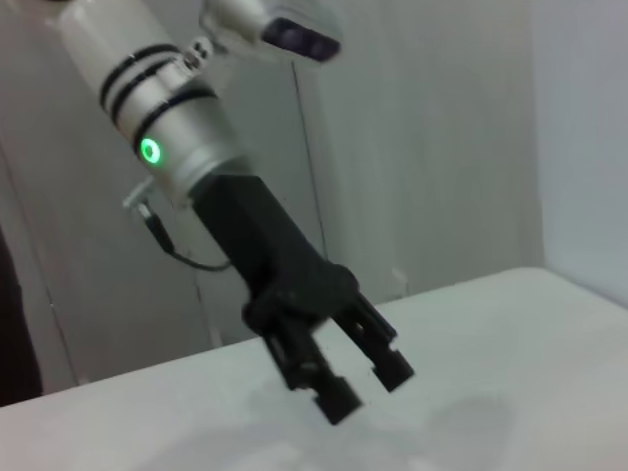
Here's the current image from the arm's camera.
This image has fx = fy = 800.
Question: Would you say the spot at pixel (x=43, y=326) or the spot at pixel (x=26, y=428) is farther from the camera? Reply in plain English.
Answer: The spot at pixel (x=43, y=326), by depth.

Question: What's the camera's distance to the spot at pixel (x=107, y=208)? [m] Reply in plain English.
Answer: The depth is 1.88 metres.

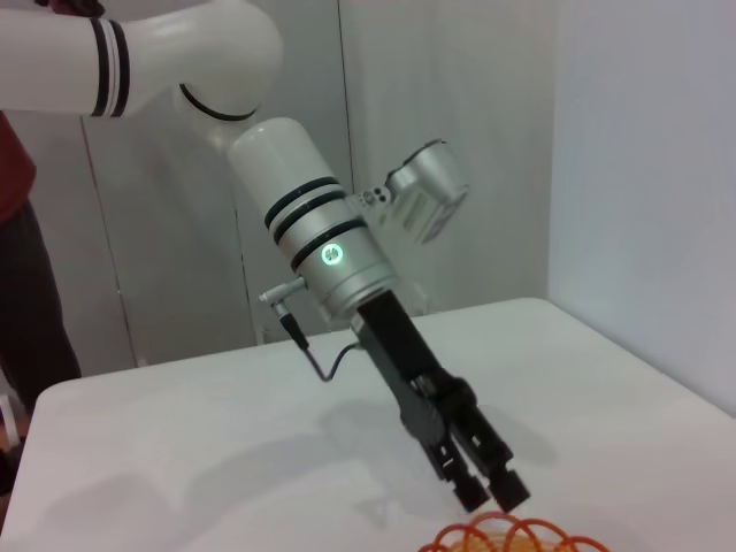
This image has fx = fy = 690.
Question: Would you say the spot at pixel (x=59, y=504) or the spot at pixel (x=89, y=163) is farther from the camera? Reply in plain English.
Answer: The spot at pixel (x=89, y=163), by depth.

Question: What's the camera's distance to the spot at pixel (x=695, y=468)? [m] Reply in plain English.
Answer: The depth is 0.57 metres.

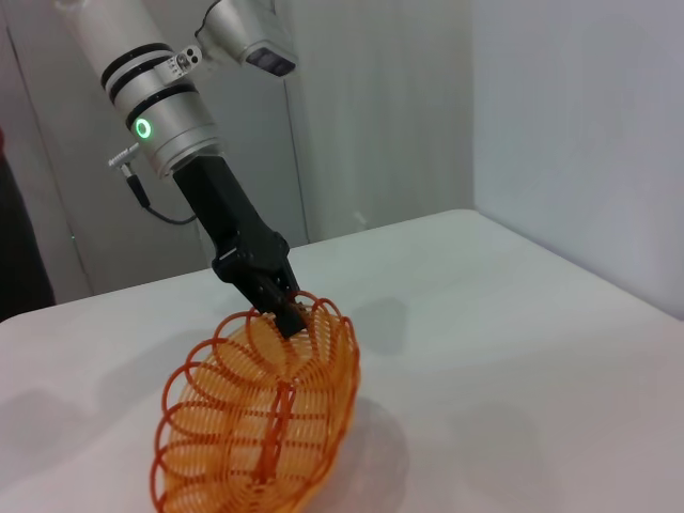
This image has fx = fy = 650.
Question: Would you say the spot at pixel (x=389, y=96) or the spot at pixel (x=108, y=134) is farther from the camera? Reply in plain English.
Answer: The spot at pixel (x=108, y=134), by depth.

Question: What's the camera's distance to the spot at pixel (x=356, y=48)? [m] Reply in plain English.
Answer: The depth is 1.43 metres.

